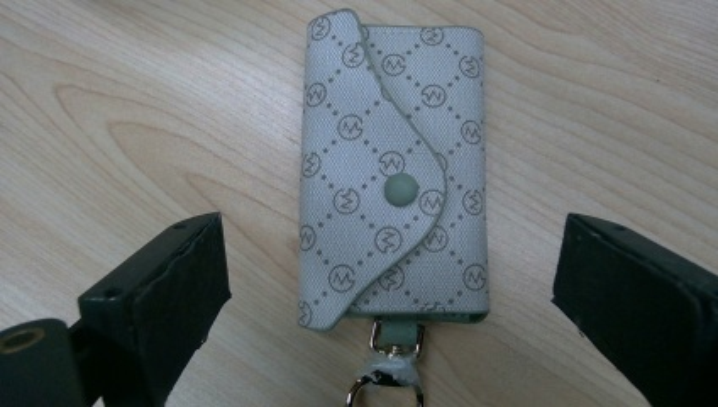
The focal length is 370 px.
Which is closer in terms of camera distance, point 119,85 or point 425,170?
point 425,170

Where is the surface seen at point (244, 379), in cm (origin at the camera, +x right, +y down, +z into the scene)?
(-4.2, 6.4, 13.4)

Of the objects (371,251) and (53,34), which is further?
(53,34)

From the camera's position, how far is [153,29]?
151 mm

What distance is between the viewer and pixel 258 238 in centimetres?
14.0

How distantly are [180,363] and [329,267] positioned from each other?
0.05m

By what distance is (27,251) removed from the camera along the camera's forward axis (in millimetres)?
142

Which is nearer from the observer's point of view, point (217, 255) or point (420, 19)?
point (217, 255)

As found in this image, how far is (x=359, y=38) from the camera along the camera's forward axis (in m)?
0.12

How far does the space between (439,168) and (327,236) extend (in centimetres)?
4.1

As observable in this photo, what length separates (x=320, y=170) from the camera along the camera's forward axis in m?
0.12

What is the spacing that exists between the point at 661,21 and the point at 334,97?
13.6 centimetres

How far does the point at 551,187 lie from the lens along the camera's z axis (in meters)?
0.14

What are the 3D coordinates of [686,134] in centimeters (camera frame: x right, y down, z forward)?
(12.6, -2.6, 14.0)

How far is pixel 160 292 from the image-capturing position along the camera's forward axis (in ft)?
0.20

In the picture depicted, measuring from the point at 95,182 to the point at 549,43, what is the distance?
0.19 m

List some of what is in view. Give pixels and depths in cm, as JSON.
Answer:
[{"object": "grey key pouch", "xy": [390, 170], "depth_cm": 11.6}]

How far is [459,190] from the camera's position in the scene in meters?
0.12
